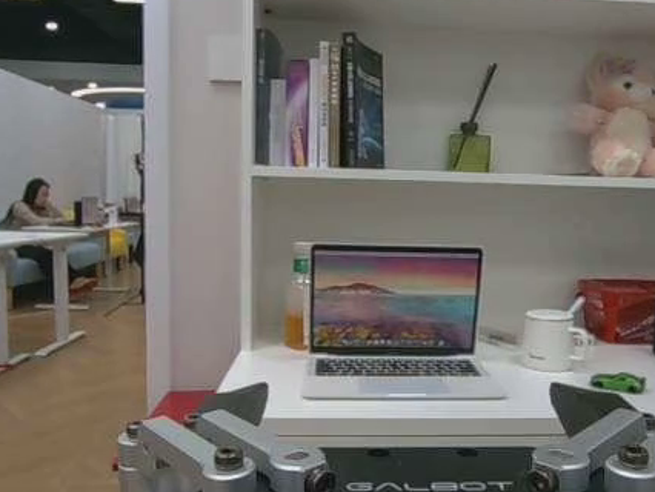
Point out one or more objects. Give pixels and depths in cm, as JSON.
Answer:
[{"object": "laptop", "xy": [392, 319], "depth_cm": 106.7}]

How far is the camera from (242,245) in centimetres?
112.9

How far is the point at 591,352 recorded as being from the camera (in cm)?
114.6

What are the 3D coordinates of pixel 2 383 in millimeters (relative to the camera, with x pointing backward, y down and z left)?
(-3344, 734, 1721)

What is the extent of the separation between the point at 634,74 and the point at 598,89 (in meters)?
0.08

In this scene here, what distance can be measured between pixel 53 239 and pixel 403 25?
3.29 meters

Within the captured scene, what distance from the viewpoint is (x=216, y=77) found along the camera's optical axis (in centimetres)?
135.0

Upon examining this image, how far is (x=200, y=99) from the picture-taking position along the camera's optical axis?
1358 millimetres

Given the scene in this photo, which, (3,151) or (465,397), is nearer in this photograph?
(465,397)

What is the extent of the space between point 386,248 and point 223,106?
1.819 ft

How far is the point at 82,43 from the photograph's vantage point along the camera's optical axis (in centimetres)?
667.5

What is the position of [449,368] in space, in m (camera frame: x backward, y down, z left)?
(-1.012, 0.208, -0.208)

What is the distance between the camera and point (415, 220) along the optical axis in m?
1.36

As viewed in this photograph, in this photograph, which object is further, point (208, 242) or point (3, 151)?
point (3, 151)

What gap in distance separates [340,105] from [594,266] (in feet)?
2.31

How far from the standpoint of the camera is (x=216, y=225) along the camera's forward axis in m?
1.38

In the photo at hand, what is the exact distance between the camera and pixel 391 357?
1070 millimetres

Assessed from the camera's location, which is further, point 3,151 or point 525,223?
point 3,151
